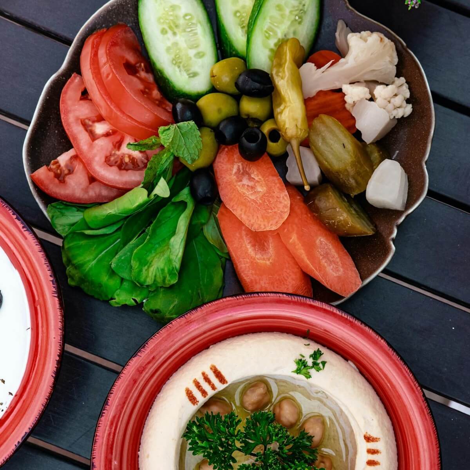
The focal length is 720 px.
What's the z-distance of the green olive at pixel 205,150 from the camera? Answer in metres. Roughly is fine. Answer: 0.40
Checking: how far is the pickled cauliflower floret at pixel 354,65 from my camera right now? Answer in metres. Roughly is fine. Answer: 0.40
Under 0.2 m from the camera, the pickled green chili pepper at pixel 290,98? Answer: Nope.
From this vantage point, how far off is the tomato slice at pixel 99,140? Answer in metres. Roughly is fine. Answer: 0.41
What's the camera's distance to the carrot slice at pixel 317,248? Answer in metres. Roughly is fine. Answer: 0.40
